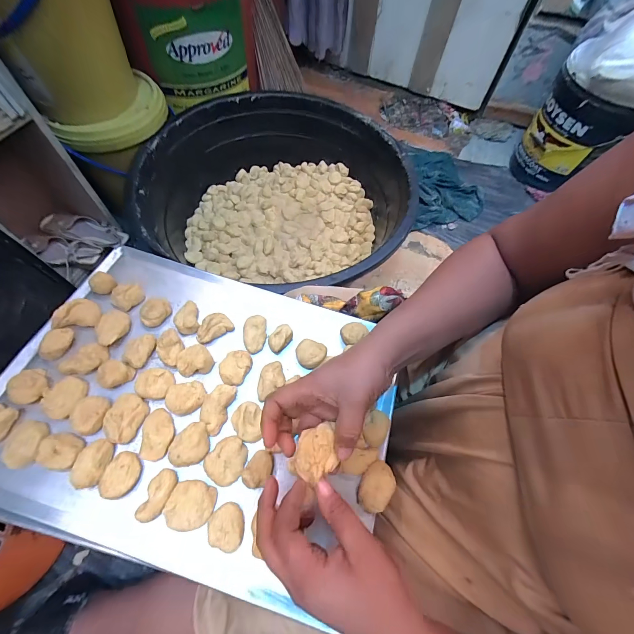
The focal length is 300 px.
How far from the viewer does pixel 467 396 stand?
0.31 meters

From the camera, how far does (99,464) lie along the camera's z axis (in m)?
0.31

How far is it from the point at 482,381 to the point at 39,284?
2.881 ft

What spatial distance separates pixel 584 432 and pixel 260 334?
32.9 centimetres

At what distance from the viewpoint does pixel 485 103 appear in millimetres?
1188

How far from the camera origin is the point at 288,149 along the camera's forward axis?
3.368 feet

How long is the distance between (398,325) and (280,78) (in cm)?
123.4

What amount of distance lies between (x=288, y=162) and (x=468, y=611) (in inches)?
44.74

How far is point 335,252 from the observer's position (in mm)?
881

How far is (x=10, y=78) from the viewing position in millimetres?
587

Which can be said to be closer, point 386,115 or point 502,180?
point 502,180

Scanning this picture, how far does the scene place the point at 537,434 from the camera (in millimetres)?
219

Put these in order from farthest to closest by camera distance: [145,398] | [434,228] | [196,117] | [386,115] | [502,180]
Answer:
[386,115], [502,180], [434,228], [196,117], [145,398]

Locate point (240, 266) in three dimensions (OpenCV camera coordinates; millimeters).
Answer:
(-211, -141, 829)

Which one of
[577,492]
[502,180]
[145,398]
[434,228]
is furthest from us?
[502,180]

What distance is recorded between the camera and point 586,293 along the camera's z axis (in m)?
0.23

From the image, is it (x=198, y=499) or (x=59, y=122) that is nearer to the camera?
(x=198, y=499)

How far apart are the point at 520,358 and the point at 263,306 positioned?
317 mm

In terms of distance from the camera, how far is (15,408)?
33.0 centimetres

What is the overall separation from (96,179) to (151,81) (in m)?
0.30

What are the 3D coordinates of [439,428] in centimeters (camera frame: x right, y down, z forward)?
(14.0, 12.7, 34.1)

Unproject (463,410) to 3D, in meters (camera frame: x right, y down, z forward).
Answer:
(0.153, 0.097, 0.311)

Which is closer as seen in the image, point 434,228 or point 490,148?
point 434,228
